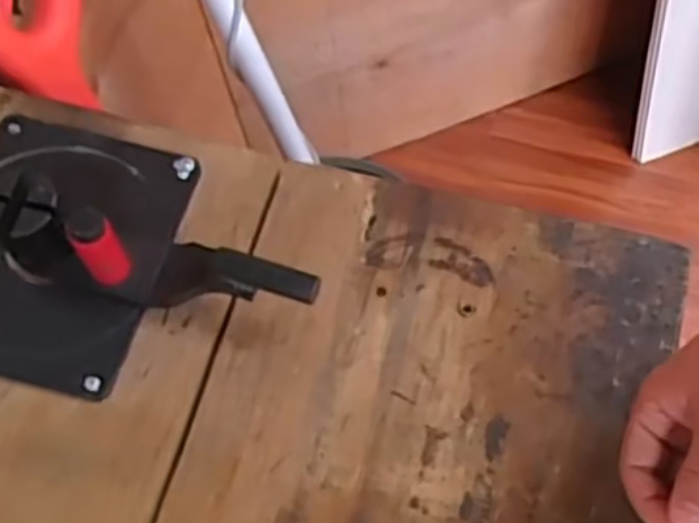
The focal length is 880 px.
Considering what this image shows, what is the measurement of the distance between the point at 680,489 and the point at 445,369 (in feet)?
0.760

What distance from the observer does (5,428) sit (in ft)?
2.003

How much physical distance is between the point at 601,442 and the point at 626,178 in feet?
3.394

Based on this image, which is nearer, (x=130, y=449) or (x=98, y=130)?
(x=130, y=449)

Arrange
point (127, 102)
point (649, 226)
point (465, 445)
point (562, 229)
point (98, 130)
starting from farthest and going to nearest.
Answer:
point (649, 226), point (127, 102), point (98, 130), point (562, 229), point (465, 445)

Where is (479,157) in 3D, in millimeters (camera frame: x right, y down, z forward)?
(231, -183, 1550)

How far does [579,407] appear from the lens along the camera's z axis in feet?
1.897

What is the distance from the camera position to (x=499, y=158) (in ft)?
5.084

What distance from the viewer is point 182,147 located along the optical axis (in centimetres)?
69.5

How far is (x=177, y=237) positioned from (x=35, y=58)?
0.229 m

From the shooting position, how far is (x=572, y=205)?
4.984 ft

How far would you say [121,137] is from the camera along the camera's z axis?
2.320 ft

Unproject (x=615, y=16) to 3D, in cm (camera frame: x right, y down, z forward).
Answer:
(45.8, -42.1, 150.4)

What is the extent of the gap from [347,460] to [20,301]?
0.851ft

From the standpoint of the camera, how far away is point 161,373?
61.9 centimetres

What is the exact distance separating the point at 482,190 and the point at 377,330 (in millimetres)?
969

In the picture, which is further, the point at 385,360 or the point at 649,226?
the point at 649,226

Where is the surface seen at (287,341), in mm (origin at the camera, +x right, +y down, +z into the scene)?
(-43, 57, 620)

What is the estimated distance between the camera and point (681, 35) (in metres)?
1.740

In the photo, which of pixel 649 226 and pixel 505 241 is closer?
pixel 505 241

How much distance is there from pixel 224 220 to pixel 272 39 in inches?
25.32

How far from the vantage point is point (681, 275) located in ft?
2.029

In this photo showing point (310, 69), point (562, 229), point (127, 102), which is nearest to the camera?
point (562, 229)
